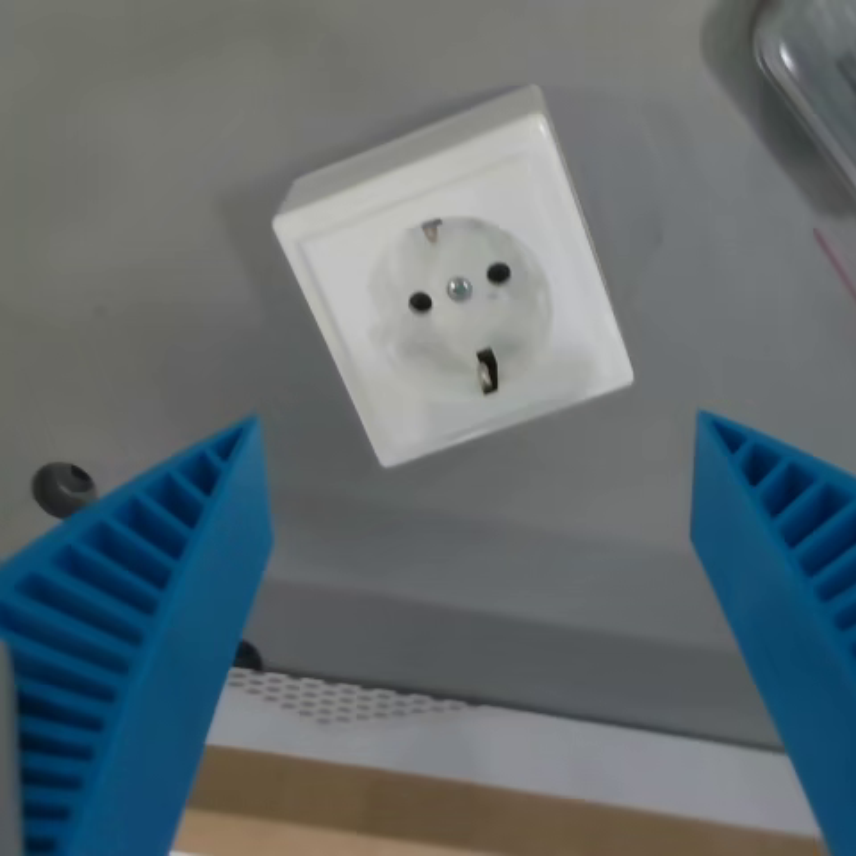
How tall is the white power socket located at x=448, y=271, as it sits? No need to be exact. 5 cm
